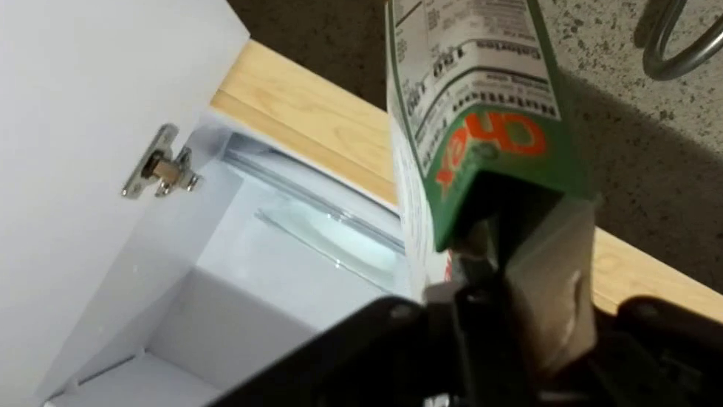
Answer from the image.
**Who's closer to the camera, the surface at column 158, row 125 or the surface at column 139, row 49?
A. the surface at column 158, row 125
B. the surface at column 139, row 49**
B.

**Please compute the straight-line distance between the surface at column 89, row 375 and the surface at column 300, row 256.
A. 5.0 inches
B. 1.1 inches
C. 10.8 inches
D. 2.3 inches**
C.

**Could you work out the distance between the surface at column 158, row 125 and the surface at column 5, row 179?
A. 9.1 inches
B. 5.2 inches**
B.

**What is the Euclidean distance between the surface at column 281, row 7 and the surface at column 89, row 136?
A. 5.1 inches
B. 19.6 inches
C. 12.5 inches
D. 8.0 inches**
B.

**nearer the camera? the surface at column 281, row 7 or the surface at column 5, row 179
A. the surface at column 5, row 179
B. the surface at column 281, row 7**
A.

